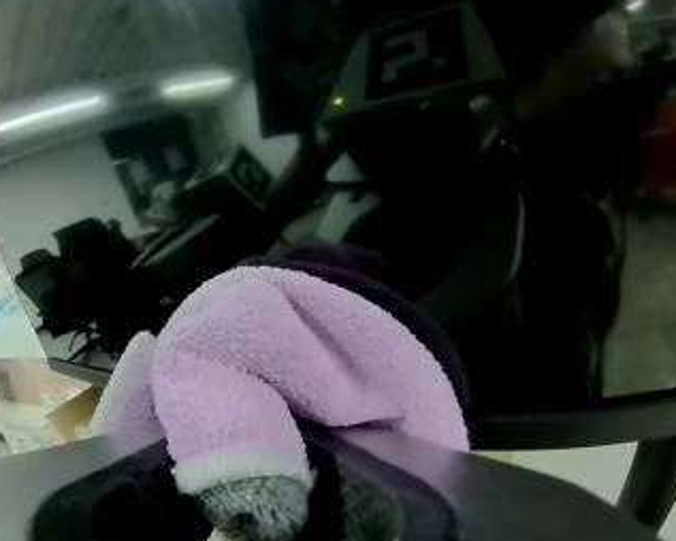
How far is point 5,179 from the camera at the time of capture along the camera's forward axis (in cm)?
13.5

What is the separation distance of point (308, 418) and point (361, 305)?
0.115ft

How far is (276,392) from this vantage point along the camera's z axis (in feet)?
0.27

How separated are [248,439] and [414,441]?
0.147ft

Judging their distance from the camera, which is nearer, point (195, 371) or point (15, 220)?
point (195, 371)

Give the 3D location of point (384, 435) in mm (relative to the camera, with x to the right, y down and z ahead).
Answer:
(15, 46, 89)

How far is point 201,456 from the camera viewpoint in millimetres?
66

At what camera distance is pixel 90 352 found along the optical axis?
17.2 centimetres

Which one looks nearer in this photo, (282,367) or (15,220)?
(282,367)

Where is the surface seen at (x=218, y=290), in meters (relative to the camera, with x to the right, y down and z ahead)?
(-0.033, 0.006, 0.086)

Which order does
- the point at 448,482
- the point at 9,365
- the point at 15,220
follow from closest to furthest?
the point at 448,482 < the point at 15,220 < the point at 9,365

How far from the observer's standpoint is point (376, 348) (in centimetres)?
9.1

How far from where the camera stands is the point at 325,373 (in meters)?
0.09

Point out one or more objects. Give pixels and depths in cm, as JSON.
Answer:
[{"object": "cloth", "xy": [288, 365], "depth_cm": 8.2}]

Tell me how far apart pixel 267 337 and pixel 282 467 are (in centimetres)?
3.2

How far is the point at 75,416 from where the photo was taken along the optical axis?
0.42 m

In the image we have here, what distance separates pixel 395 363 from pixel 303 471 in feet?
0.12

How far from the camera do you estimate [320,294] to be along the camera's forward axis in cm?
9.1
